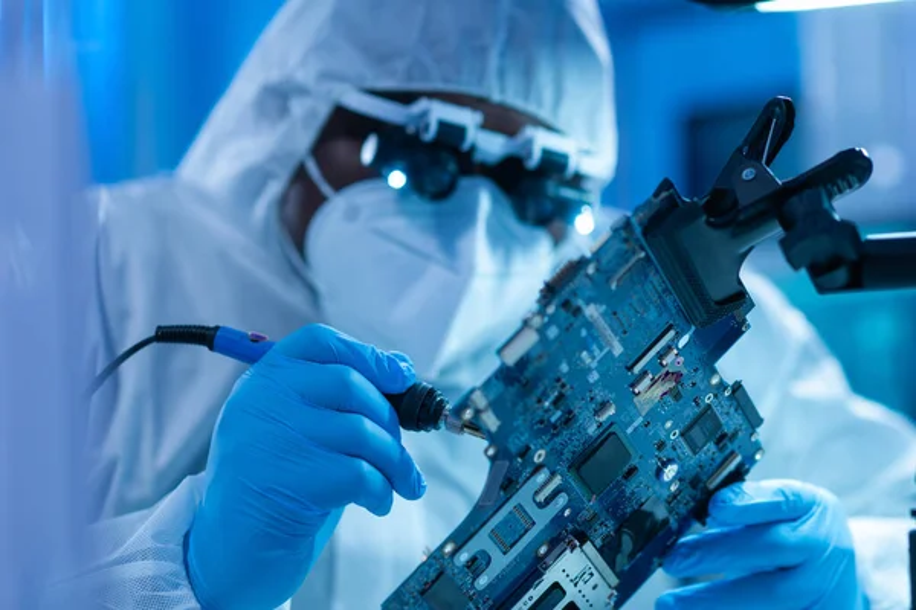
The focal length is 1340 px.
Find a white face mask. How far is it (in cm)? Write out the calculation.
Location: (428, 275)
Opposite edges: (306, 244), (535, 299)
Apparent size = sqrt((535 - 306)**2 + (299 - 244)**2) = 236 px
Real size ~ 15.4 cm
Depth = focal length * real size / apparent size = 1340 * 15.4 / 236 = 87.4 cm
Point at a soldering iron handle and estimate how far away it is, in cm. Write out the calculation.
Location: (405, 406)
Opposite edges: (216, 336), (441, 415)
Apparent size = sqrt((441 - 216)**2 + (415 - 336)**2) = 238 px
Real size ~ 11.8 cm
Depth = focal length * real size / apparent size = 1340 * 11.8 / 238 = 66.4 cm
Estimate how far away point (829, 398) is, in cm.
106.1
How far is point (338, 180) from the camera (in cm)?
90.0
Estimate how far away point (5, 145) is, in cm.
48.7
